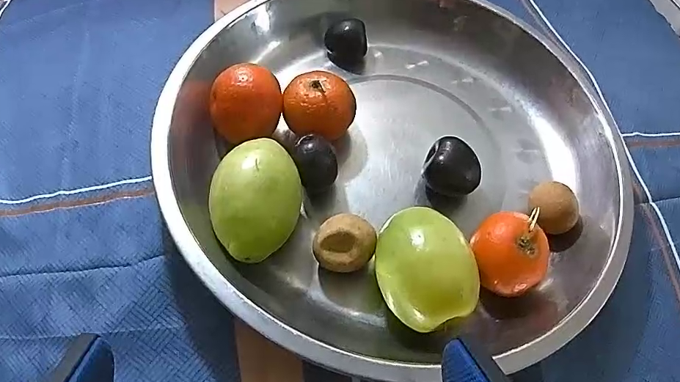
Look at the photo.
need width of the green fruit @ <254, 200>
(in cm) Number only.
3.8
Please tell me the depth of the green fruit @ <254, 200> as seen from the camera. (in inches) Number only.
6.9
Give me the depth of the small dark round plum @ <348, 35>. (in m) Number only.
0.244
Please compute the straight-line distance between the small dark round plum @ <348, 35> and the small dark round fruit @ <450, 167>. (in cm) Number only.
10.3
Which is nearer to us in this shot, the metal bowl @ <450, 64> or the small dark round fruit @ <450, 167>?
small dark round fruit
